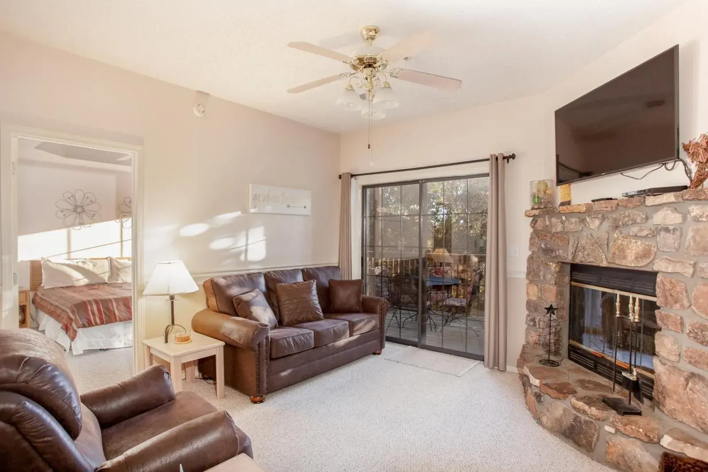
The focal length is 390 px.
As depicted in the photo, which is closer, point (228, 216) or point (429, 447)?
point (429, 447)

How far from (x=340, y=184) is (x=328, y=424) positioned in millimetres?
3301

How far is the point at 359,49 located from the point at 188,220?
224 cm

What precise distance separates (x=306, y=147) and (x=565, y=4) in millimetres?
3239

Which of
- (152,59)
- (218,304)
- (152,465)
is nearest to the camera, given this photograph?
(152,465)

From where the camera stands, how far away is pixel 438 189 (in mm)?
4578

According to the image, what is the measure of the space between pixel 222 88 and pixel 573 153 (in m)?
3.18

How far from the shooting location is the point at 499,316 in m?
3.94

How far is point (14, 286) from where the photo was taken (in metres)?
2.82

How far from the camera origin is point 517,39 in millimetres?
2711

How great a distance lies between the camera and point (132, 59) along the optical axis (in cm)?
307

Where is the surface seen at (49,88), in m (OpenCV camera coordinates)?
(-2.28, -1.11, 2.90)

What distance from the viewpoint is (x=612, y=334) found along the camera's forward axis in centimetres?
296

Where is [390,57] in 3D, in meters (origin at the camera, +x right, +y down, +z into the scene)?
(0.21, -1.02, 2.20)

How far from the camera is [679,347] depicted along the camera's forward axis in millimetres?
2143

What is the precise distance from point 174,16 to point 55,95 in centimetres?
128

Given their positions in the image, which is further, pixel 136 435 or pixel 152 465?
pixel 136 435

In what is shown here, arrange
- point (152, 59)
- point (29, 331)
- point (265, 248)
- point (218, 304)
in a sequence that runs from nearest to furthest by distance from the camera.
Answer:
point (29, 331) → point (152, 59) → point (218, 304) → point (265, 248)

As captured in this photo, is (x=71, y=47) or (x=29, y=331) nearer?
(x=29, y=331)

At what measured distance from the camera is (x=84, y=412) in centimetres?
169

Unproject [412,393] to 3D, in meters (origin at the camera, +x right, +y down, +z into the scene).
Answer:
(0.51, 1.37, 3.35)

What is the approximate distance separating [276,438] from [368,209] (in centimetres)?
325

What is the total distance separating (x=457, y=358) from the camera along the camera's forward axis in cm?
433
